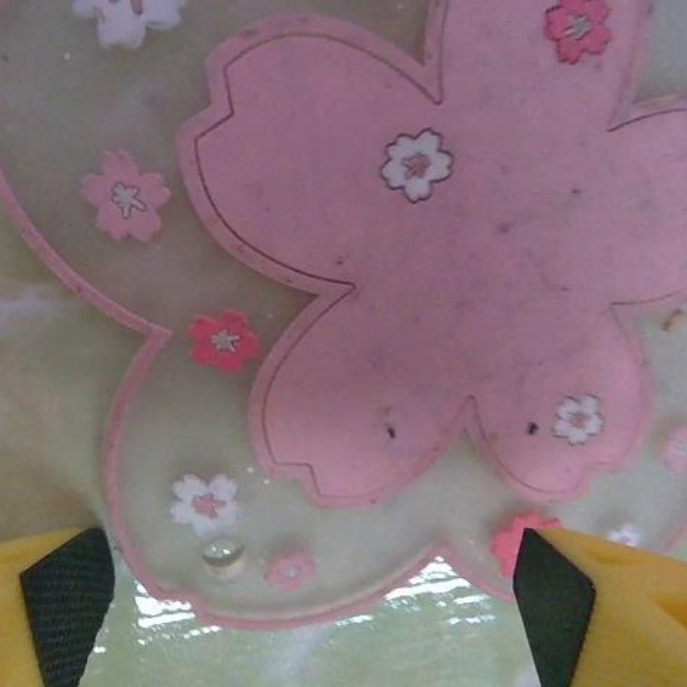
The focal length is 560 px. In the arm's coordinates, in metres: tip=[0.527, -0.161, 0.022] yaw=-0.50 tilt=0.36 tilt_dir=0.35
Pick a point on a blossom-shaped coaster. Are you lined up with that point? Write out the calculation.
Blossom-shaped coaster: pixel (410, 285)
Going straight down, the gripper lands at: (302, 508)
Gap right in the image ~ 0.016 m
Gap up in the image ~ 0.039 m
Image right, in the arm's axes = (cos(yaw), sin(yaw)) = (cos(-0.50), sin(-0.50)) = (0.878, -0.479)
Image up, in the arm's axes = (-sin(yaw), cos(yaw)) = (0.479, 0.878)
Move = gap right * image right + gap up * image up = 0.016 * (0.878, -0.479) + 0.039 * (0.479, 0.878) = (0.033, 0.027) m
Goal = tip + move = (0.527, -0.161) + (0.033, 0.027) = (0.560, -0.134) m
Distance to move = sqrt(0.033**2 + 0.027**2) = 0.043 m
Lined up (within 0.02 m)? 0.043 >= 0.02, so no
